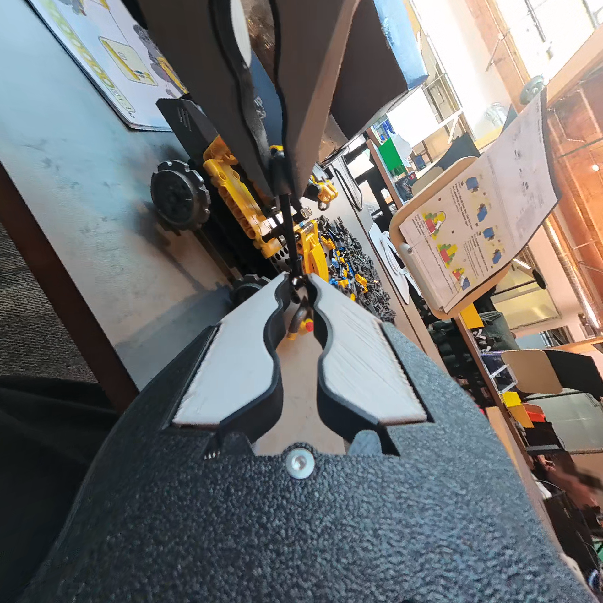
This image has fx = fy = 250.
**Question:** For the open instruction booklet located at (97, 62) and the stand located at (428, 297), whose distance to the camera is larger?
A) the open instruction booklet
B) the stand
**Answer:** B

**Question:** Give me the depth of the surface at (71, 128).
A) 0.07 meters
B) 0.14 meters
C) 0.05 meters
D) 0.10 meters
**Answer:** B

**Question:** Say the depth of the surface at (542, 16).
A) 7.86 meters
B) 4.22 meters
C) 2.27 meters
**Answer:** B

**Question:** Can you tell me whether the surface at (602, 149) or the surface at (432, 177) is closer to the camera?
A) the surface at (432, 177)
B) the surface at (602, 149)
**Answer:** A

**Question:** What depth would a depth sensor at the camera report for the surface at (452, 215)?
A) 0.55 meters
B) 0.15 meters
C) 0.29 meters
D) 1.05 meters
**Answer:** A

